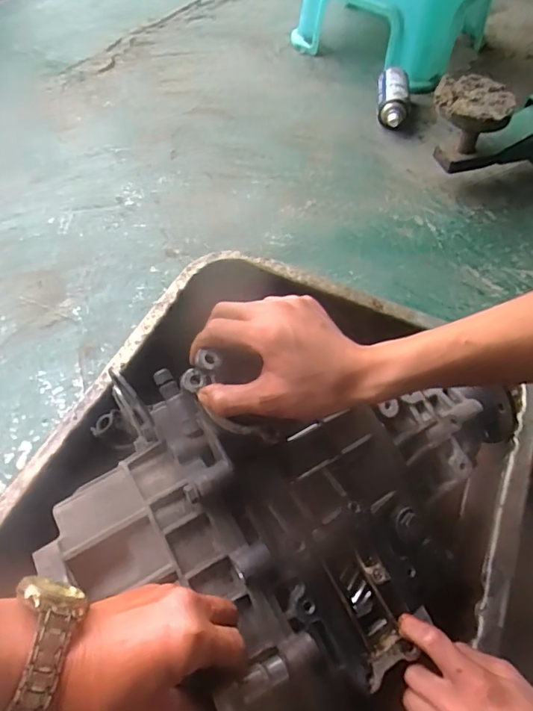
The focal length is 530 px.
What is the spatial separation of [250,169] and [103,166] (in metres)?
0.26

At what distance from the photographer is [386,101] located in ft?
3.27

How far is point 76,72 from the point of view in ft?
3.60

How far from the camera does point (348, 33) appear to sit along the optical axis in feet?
3.70

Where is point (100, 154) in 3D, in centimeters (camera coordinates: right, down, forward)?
(-30.2, -36.6, 95.8)

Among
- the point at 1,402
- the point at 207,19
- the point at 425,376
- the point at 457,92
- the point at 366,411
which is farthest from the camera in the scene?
the point at 207,19

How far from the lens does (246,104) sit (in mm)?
1078

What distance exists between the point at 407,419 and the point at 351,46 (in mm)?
971

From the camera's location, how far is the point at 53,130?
0.98 metres

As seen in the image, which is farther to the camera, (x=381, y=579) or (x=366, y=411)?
(x=366, y=411)

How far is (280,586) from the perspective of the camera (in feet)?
1.26

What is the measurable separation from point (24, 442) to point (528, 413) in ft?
1.85

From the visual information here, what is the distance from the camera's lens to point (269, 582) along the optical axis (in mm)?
382

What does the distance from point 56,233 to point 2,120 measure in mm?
353

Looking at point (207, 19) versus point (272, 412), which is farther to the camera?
point (207, 19)

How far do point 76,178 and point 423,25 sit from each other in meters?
0.74

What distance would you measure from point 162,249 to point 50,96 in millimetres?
505

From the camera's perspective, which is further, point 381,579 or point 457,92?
point 457,92

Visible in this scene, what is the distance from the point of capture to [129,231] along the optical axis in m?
0.85

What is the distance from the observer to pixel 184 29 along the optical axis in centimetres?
122.3

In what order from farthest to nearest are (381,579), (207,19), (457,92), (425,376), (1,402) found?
(207,19)
(457,92)
(1,402)
(381,579)
(425,376)

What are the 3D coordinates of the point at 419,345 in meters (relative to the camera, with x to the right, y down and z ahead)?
(0.101, -0.007, 0.347)

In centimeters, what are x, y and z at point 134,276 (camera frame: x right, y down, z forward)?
(-19.7, -11.8, 79.0)
